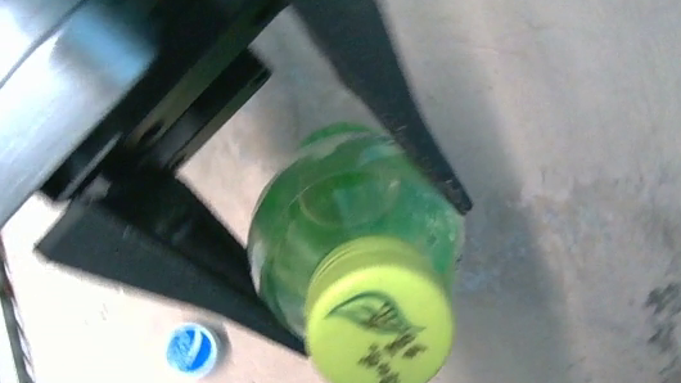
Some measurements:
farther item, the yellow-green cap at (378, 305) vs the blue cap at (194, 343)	the blue cap
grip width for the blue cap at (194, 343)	27 mm
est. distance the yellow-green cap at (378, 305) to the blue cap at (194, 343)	210 mm
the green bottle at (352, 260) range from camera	98 mm
